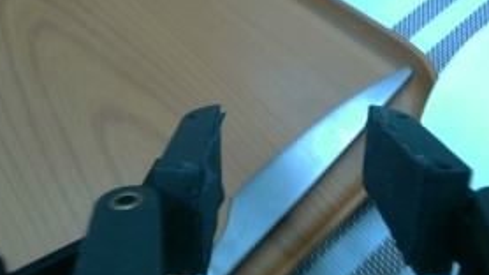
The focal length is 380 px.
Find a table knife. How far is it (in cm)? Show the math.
Pixel: (284, 178)
Opposite edges: (262, 168), (296, 201)
Apparent size = sqrt((296 - 262)^2 + (201 - 168)^2) = 47 px
Physical size ≈ 1.9 cm
Depth = focal length * physical size / apparent size = 380 * 1.9 / 47 = 15.4 cm
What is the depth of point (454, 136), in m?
0.124
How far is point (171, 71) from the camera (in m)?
0.194
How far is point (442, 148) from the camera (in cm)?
7.7
